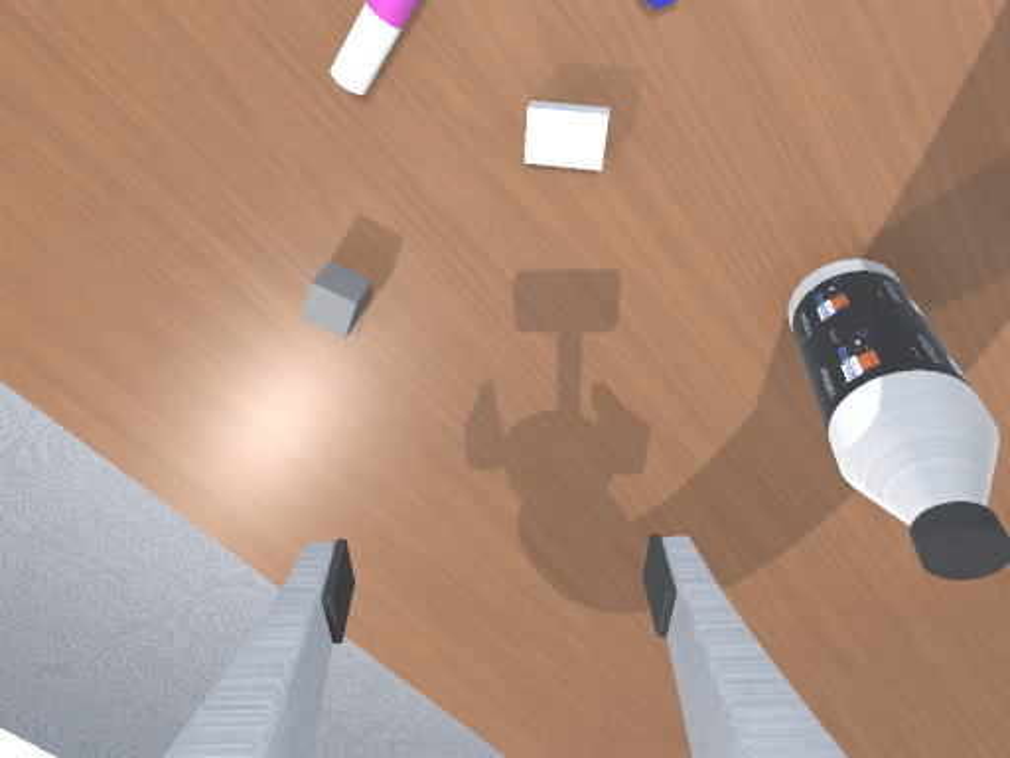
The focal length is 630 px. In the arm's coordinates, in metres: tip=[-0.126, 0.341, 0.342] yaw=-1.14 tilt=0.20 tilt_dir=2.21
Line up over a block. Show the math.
Block: pixel (567, 135)
Spot straight below the gripper: (589, 163)
Offset right in the picture ≈ -0.013 m
Offset up in the picture ≈ 0.014 m
Picture right, in the arm's axes = (cos(yaw), sin(yaw)) = (cos(-1.14), sin(-1.14)) = (0.418, -0.909)
Picture up, in the arm's axes = (-sin(yaw), cos(yaw)) = (0.909, 0.418)
Move = offset right × picture right + offset up × picture up = -0.013 × (0.418, -0.909) + 0.014 × (0.909, 0.418) = (0.007, 0.018) m
New position = tip + move = (-0.126, 0.341) + (0.007, 0.018) = (-0.119, 0.359) m
Length of the move = √(0.007² + 0.018²) = 0.019 m
Already lined up (within 0.02 m)? 0.019 < 0.02, so yes
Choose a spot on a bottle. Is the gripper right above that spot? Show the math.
Bottle: pixel (900, 415)
Spot straight below the gripper: (589, 163)
Offset right in the picture ≈ 0.143 m
Offset up in the picture ≈ -0.059 m
Picture right, in the arm's axes = (cos(yaw), sin(yaw)) = (cos(-1.14), sin(-1.14)) = (0.418, -0.909)
Picture up, in the arm's axes = (-sin(yaw), cos(yaw)) = (0.909, 0.418)
Move = offset right × picture right + offset up × picture up = 0.143 × (0.418, -0.909) + (-0.059) × (0.909, 0.418) = (0.006, -0.155) m
New position = tip + move = (-0.126, 0.341) + (0.006, -0.155) = (-0.120, 0.186) m
Length of the move = √(0.006² + (-0.155)²) = 0.155 m
Lined up (within 0.02 m)? 0.155 ≥ 0.02, so no
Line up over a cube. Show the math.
Cube: pixel (336, 299)
Spot straight below the gripper: (589, 163)
Offset right in the picture ≈ -0.155 m
Offset up in the picture ≈ -0.091 m
Picture right, in the arm's axes = (cos(yaw), sin(yaw)) = (cos(-1.14), sin(-1.14)) = (0.418, -0.909)
Picture up, in the arm's axes = (-sin(yaw), cos(yaw)) = (0.909, 0.418)
Move = offset right × picture right + offset up × picture up = -0.155 × (0.418, -0.909) + (-0.091) × (0.909, 0.418) = (-0.148, 0.103) m
New position = tip + move = (-0.126, 0.341) + (-0.148, 0.103) = (-0.274, 0.444) m
Length of the move = √((-0.148)² + 0.103²) = 0.180 m
Already lined up (within 0.02 m)? 0.180 ≥ 0.02, so no
